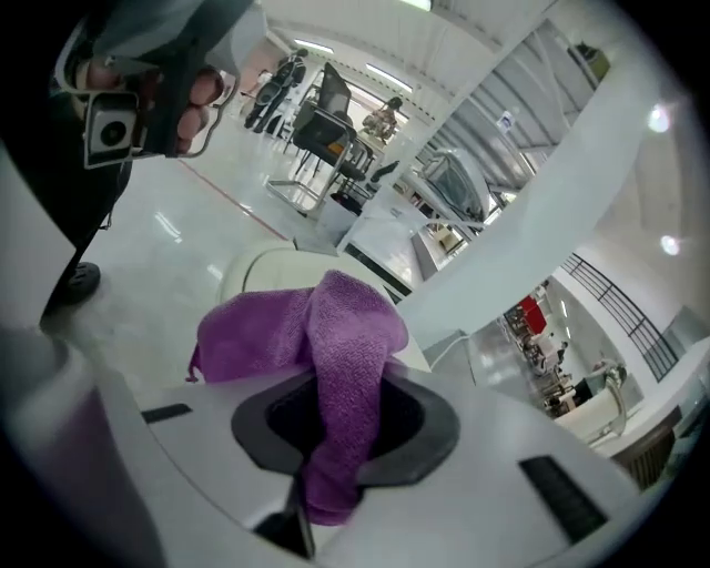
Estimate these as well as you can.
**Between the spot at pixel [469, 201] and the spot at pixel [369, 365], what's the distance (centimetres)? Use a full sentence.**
The distance separating the spot at pixel [469, 201] and the spot at pixel [369, 365] is roughly 82.9 cm.

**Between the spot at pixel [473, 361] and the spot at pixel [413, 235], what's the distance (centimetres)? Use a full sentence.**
The distance separating the spot at pixel [473, 361] and the spot at pixel [413, 235] is roughly 142.7 cm.

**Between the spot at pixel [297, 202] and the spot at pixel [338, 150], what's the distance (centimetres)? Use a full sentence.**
The distance separating the spot at pixel [297, 202] and the spot at pixel [338, 150] is roughly 66.7 cm.

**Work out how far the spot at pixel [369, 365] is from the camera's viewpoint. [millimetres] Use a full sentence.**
Looking through the camera, the spot at pixel [369, 365] is about 80 mm away.

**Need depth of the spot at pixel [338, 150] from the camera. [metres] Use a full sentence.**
The camera sees the spot at pixel [338, 150] at a depth of 1.298 m.

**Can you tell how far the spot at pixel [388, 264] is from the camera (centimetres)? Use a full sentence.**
The spot at pixel [388, 264] sits 91.8 cm from the camera.

